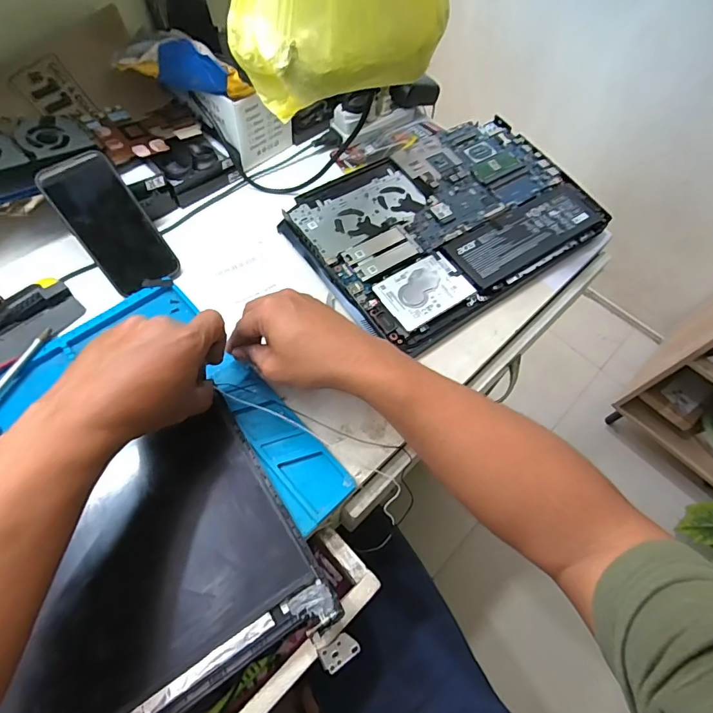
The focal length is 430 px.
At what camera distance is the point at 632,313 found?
1.401 meters

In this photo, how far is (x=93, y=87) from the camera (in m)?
0.521

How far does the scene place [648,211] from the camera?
1.228m

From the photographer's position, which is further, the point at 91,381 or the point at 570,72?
the point at 570,72

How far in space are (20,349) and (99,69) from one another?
34.8 centimetres

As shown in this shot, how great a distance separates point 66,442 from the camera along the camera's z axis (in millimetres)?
271

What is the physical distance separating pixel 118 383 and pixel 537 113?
1.449 meters

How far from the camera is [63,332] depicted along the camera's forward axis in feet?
1.470

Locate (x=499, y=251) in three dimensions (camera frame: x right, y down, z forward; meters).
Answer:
(0.172, -0.127, 0.518)

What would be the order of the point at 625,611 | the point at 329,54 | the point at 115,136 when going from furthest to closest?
the point at 115,136 > the point at 329,54 > the point at 625,611

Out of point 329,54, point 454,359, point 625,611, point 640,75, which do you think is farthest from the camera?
point 640,75

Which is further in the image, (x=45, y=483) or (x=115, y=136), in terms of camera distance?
(x=115, y=136)

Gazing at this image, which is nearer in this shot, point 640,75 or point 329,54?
point 329,54

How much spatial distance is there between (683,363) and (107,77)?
45.53 inches

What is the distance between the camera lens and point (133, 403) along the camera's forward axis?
302 millimetres

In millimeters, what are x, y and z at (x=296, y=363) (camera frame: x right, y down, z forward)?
(-49, 6, 356)

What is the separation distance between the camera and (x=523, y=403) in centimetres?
125.3

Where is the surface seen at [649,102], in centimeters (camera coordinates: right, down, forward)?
(77.5, -67.2, 113.9)

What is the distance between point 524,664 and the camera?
3.031 feet

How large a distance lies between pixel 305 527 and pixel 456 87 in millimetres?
1474

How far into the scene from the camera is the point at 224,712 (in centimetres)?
38.8

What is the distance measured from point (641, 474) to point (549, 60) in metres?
1.191

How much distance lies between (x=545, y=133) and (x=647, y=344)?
747mm
